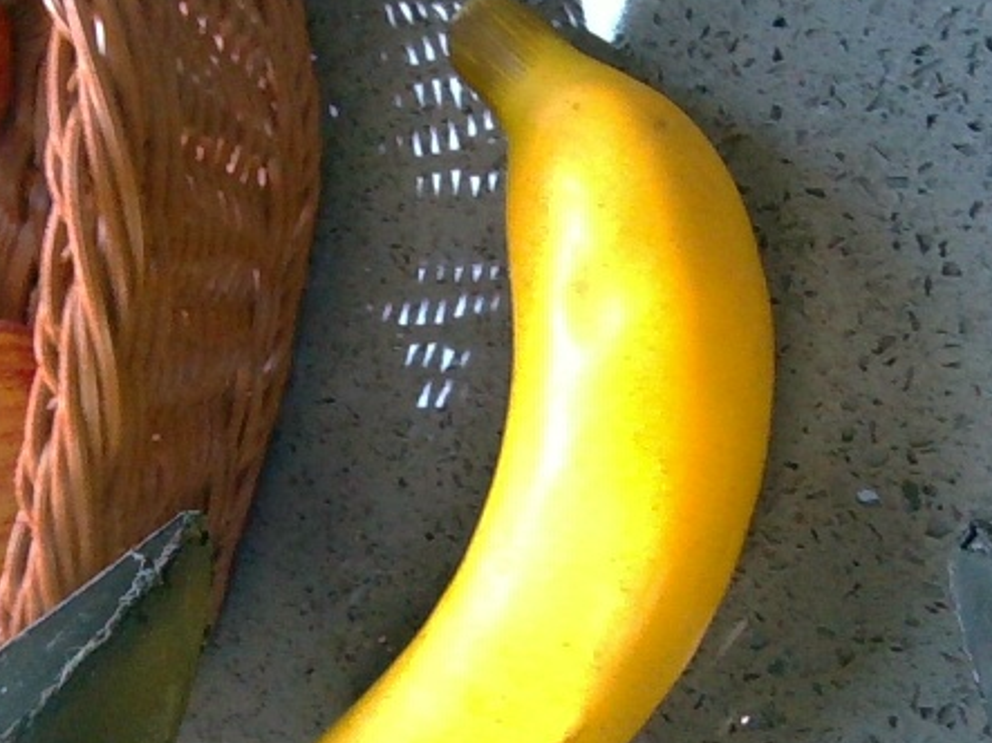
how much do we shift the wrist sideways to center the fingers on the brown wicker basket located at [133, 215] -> Left 6.4 cm.
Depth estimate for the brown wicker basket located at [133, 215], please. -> 13.2 cm.
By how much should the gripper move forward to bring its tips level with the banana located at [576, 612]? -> 1.5 cm.
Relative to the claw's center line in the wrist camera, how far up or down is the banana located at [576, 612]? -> Down 2.7 cm.
